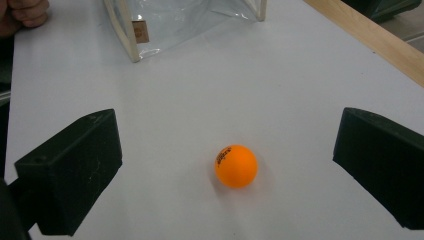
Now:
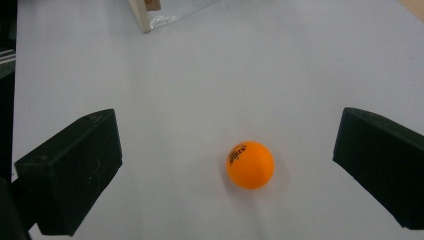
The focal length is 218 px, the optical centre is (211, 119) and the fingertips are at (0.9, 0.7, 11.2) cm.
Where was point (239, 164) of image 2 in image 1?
[226, 163]
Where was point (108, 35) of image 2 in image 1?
[100, 65]
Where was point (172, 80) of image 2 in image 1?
[161, 100]
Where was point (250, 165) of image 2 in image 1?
[236, 164]
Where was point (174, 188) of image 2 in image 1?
[165, 193]
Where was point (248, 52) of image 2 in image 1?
[228, 74]
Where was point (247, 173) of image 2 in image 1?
[233, 171]
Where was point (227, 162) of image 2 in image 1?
[215, 164]
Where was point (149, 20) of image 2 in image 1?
[139, 51]
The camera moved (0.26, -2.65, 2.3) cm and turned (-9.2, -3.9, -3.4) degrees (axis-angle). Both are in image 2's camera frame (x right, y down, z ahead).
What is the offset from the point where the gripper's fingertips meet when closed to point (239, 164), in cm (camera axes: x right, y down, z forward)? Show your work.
Same point in image 1: (226, 163)
Lens distortion: small
Without the rotation = (226, 163) rotated by (9.2, 3.9, 3.4) degrees = (239, 129)
Shift in y = 129 - 164 = -35 px
Pixels from centre = 129 - 119 = 10 px
Depth = (focal length * move down - pixels from centre * move ahead) / shift = (218 * (-2.65) - 10 * 2.3) / (-35) = (-577.7 - 23) / (-35) = -600.7 / (-35) = 17.2 cm
Right of the camera = (x - centre x) * depth / focal length = (239 - 211) * 17.2 / 218 = 2.2 cm
Down from the camera = (y - centre y) * depth / focal length = (164 - 119) * 17.2 / 218 = 3.6 cm
Offset = (right, down, depth) - fingertips = (2.2, 3.6, 17.2) - (0.9, 0.7, 11.2) = (1.3, 2.9, 6.0) cm
Between the fingers? no
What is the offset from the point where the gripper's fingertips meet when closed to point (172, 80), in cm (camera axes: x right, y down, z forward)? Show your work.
Same point in image 1: (161, 100)
Lens distortion: small
Without the rotation = (161, 100) rotated by (9.2, 3.9, 3.4) degrees = (178, 62)
Shift in y = 62 - 80 = -18 px
Pixels from centre = 62 - 119 = -57 px
Depth = (focal length * move down - pixels from centre * move ahead) / shift = (218 * (-2.65) - (-57) * 2.3) / (-18) = (-577.7 - (-131.1)) / (-18) = -446.6 / (-18) = 24.8 cm
Right of the camera = (x - centre x) * depth / focal length = (172 - 211) * 24.8 / 218 = -4.4 cm
Down from the camera = (y - centre y) * depth / focal length = (80 - 119) * 24.8 / 218 = -4.4 cm
Offset = (right, down, depth) - fingertips = (-4.4, -4.4, 24.8) - (0.9, 0.7, 11.2) = (-5.3, -5.1, 13.6) cm
Between the fingers? no
